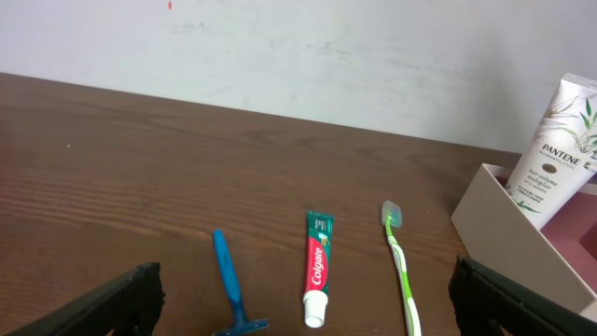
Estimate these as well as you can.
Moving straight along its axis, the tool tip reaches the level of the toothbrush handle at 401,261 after 175 millimeters.
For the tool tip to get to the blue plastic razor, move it 57 millimeters to the left, 134 millimeters down and 117 millimeters forward.
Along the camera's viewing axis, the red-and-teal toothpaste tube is 352 millimeters out.
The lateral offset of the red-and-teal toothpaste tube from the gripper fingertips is 23 millimeters to the right.
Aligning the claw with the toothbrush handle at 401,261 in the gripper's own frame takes 107 millimeters to the right and 158 millimeters down.
